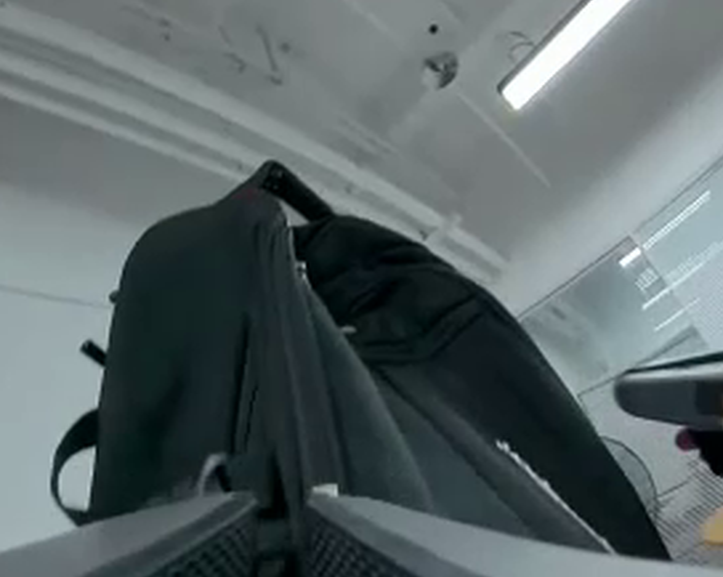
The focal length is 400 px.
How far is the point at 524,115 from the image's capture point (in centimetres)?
294.5

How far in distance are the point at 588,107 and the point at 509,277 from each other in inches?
54.52

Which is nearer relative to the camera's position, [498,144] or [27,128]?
[27,128]

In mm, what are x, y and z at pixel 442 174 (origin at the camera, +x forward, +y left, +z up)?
(3192, -657, 902)

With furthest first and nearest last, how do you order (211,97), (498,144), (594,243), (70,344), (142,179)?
(498,144) > (594,243) > (142,179) > (211,97) > (70,344)

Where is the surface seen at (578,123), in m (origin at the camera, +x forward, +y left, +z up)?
(2.805, -1.627, 1.197)

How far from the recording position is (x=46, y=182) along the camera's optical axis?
4.083ft

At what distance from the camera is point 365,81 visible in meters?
2.56

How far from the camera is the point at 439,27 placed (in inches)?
94.55

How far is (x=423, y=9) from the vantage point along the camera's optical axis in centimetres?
226.4

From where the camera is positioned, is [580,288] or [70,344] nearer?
[70,344]

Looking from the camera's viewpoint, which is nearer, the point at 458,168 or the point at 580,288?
the point at 580,288

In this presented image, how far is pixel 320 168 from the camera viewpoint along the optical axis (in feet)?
5.80

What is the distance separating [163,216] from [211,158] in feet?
1.21

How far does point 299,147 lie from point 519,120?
2.13m

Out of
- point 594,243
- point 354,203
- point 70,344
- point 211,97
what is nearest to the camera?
point 70,344

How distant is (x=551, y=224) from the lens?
287.4cm

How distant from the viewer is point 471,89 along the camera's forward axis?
8.487 feet

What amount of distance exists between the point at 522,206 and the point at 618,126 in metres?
0.90

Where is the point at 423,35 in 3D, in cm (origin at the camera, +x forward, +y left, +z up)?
(240.8, -45.5, 161.9)

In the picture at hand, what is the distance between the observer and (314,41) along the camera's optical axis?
7.370 feet

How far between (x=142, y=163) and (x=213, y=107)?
0.69 meters

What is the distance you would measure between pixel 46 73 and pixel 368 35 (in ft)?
6.29
